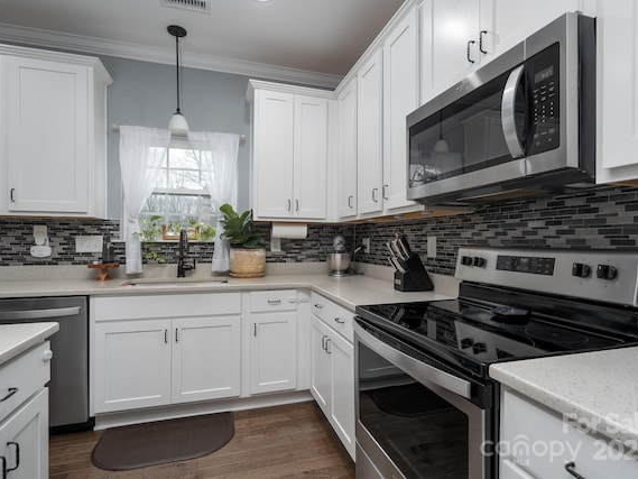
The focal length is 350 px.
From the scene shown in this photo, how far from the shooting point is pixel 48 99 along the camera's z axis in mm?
2271

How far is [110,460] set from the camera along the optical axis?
1.83 meters

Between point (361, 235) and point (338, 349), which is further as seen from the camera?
point (361, 235)

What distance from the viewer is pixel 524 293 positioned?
132 centimetres

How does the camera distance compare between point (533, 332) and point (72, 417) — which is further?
point (72, 417)

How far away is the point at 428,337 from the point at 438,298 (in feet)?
2.46

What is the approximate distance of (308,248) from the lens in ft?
10.1

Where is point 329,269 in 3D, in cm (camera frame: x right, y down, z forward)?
(8, 25, 292)

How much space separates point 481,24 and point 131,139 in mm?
2437

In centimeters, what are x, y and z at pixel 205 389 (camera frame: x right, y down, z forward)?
(-73, 97, 228)

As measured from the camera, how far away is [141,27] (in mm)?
2438

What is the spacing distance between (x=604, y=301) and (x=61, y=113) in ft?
9.79

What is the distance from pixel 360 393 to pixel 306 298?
3.37 feet

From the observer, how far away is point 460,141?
1.29 m

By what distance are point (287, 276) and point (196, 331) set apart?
88 cm

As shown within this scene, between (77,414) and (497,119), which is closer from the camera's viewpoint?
(497,119)

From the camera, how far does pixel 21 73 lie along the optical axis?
87.5 inches

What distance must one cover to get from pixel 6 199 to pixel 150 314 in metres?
1.17

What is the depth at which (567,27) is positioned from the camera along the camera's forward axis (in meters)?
0.88

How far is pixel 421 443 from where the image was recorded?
3.46 ft

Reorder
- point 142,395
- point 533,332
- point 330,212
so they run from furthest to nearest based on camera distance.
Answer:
point 330,212 > point 142,395 > point 533,332

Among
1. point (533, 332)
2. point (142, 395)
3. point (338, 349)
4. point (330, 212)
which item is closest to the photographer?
point (533, 332)

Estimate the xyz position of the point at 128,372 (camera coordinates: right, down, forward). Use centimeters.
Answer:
(-116, 81, 215)
